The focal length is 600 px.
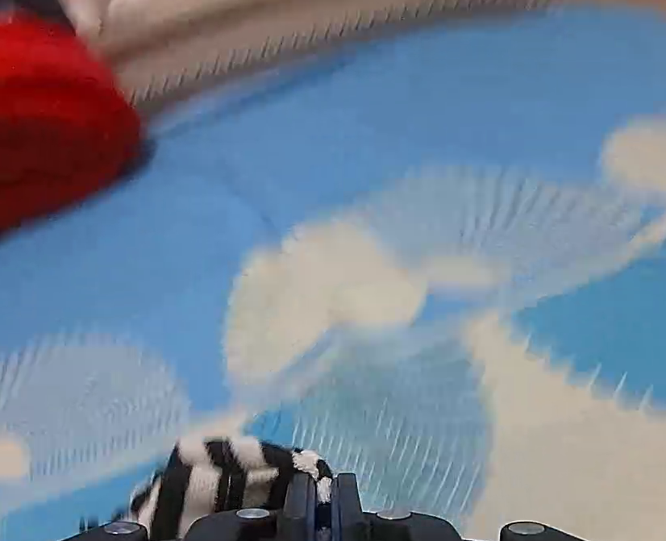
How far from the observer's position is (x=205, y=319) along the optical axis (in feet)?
1.249

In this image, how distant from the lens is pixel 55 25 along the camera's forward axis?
0.752m

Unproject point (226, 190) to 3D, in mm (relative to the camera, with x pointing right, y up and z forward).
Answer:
(-99, 76, 564)

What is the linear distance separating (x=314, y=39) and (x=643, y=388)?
1.039m

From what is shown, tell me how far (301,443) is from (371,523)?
174mm

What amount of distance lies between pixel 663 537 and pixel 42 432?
329 mm

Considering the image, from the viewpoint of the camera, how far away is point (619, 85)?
59.0cm

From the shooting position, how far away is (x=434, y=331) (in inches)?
12.41

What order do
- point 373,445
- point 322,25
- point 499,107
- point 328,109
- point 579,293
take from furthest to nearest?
point 322,25, point 328,109, point 499,107, point 579,293, point 373,445

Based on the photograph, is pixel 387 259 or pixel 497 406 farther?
pixel 387 259

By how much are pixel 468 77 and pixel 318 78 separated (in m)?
0.247

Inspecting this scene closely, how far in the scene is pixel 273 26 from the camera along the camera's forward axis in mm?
1136

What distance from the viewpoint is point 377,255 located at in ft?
1.297

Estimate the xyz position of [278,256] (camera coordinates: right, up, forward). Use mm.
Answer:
(-38, 10, 424)

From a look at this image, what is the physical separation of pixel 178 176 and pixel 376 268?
0.336 metres

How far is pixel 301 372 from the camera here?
0.311 m

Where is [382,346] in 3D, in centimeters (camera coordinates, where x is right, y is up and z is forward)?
(2.6, -3.9, 31.4)

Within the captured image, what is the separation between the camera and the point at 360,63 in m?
0.879

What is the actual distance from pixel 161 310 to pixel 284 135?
319 mm

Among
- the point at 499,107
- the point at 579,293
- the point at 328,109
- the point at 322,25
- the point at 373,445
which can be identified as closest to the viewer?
the point at 373,445

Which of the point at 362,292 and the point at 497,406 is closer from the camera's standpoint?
the point at 497,406

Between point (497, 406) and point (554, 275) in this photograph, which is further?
point (554, 275)

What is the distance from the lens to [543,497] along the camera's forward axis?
0.695ft
